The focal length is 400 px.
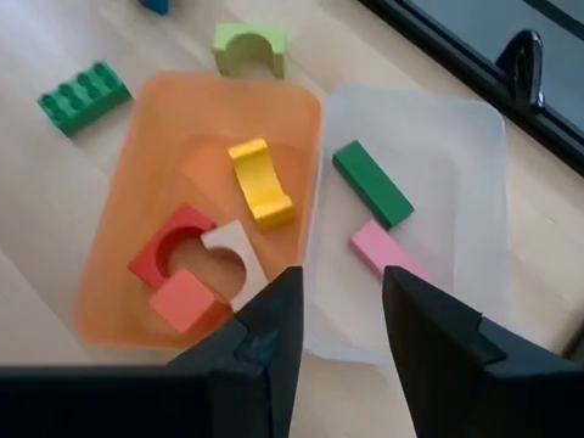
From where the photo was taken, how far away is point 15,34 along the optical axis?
1.252ft

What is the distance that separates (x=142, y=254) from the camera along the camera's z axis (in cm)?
28.2

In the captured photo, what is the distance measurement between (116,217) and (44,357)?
123 millimetres

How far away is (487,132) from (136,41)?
322 mm

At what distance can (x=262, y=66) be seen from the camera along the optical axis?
36.9 centimetres

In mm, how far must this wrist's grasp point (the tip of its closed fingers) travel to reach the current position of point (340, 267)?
204

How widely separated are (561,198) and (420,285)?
0.315m

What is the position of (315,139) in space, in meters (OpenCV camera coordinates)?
(0.017, -0.056, 0.279)

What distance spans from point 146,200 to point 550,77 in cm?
161.8

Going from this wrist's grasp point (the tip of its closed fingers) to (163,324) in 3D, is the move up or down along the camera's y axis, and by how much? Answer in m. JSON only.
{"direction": "down", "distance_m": 0.059}

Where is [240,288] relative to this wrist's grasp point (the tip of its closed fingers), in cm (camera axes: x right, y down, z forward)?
(-5.5, 3.5, 19.6)

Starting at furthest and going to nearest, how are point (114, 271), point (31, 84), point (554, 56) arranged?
point (554, 56), point (31, 84), point (114, 271)

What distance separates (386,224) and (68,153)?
0.895 feet

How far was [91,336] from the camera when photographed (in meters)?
0.234

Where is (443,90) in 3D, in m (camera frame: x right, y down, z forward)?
(0.141, -0.119, 0.360)

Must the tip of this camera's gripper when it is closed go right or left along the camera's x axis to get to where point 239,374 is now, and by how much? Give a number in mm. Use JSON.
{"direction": "left", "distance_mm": 22}

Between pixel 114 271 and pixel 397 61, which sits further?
pixel 397 61

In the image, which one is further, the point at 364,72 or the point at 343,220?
the point at 364,72

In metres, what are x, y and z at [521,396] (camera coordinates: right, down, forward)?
(0.030, 0.023, 0.050)

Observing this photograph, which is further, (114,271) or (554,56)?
(554,56)

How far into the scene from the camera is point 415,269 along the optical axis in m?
0.295

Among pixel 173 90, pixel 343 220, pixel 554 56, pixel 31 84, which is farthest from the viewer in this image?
pixel 554 56

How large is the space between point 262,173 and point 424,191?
0.136 m

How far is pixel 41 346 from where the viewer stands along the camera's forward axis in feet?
0.972

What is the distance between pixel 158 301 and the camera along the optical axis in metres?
0.243

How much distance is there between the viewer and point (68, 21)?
1.267 ft

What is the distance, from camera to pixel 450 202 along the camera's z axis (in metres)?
0.326
